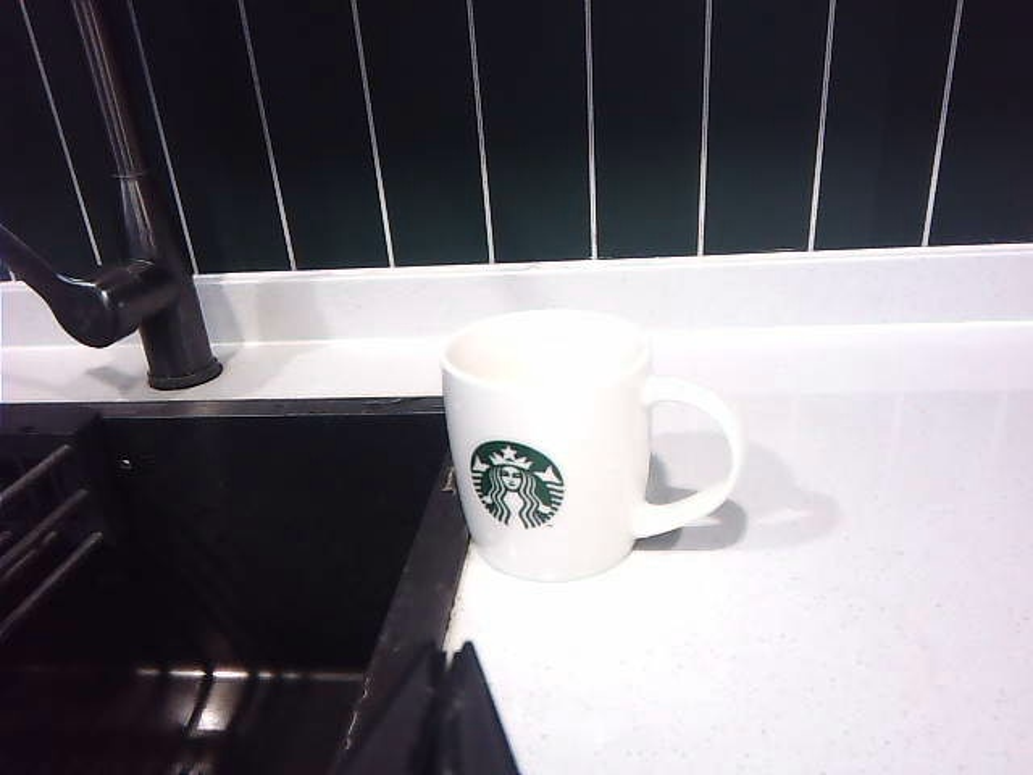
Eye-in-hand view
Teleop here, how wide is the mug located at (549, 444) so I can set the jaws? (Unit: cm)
11.0 cm
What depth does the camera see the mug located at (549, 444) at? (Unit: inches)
Somewhere near 10.7 in.
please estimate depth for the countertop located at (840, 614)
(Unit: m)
The camera is 0.277 m from the countertop located at (840, 614).
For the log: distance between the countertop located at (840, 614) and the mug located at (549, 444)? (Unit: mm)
The distance is about 126 mm.
